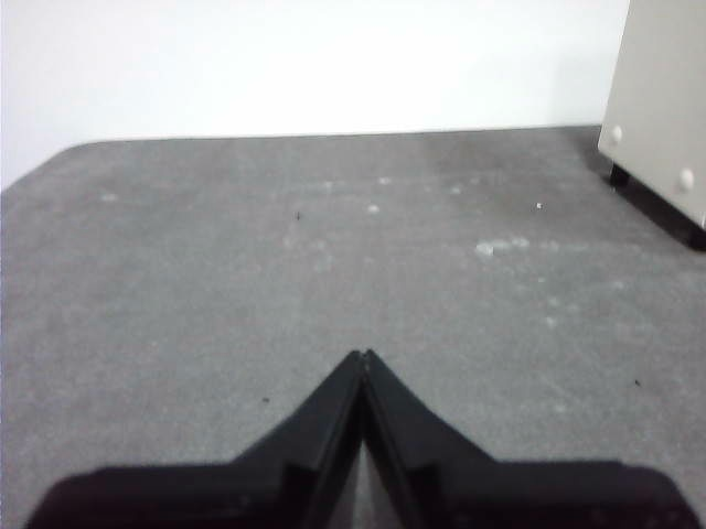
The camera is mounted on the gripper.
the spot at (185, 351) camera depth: 33.0 centimeters
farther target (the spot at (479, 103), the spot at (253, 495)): the spot at (479, 103)
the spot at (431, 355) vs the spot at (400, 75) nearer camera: the spot at (431, 355)
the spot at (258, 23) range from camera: 65.2 centimeters
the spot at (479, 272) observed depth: 40.5 centimeters
